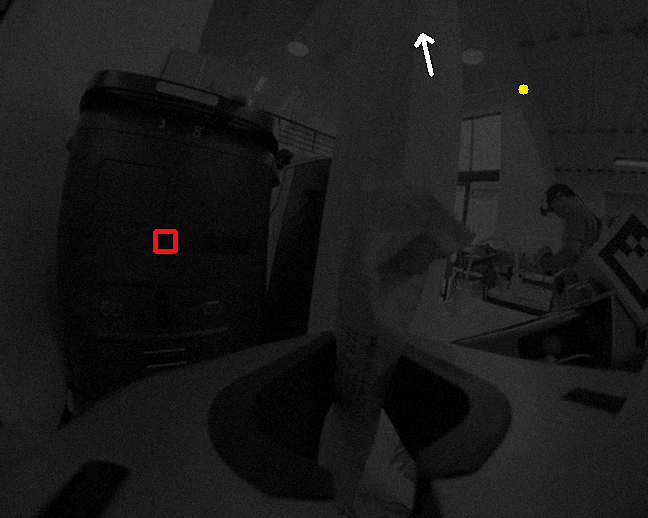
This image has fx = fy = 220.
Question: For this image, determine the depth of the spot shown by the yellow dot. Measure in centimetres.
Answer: ~118.0 cm

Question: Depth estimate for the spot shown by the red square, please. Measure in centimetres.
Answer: ~42.6 cm

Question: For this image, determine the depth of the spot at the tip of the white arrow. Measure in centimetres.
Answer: ~27.3 cm

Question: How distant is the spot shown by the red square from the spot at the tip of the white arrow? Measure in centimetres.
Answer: ~68.5 cm

